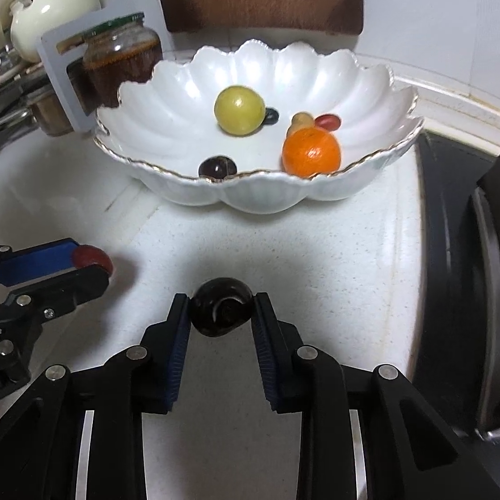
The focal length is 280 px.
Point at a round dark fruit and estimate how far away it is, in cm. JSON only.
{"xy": [221, 311], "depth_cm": 11.1}
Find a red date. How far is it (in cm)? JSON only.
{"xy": [92, 260], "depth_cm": 13.8}
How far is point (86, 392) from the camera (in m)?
0.064
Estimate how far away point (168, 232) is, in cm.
20.6
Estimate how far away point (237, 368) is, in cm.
13.4
